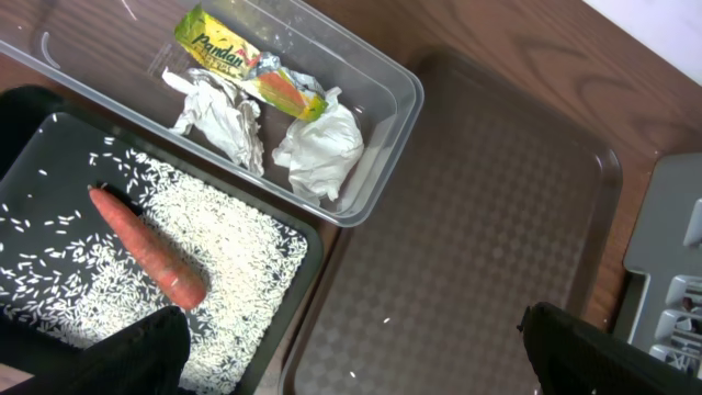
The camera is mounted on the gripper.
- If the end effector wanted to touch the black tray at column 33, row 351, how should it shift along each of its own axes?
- left 0.250 m, down 0.158 m, forward 0.124 m
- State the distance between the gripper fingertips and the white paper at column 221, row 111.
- approximately 0.253 m
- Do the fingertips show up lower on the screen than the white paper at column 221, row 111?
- yes
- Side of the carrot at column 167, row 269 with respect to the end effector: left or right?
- left
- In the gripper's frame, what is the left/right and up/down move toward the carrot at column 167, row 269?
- left 0.153 m, down 0.109 m
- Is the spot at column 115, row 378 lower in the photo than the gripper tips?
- yes
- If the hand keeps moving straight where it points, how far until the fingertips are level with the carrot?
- approximately 0.165 m
